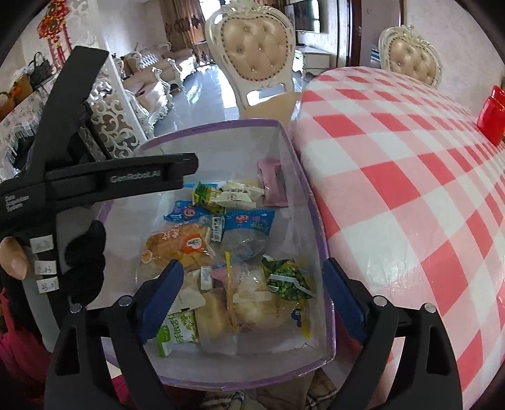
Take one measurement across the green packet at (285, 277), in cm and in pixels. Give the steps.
Real size ~ 3.5 cm
Endpoints: (267, 288), (300, 269)
Apparent size = sqrt((300 - 267)**2 + (288 - 269)**2) = 38 px
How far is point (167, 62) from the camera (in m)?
2.16
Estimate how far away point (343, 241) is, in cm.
13.7
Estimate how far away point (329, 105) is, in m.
0.27
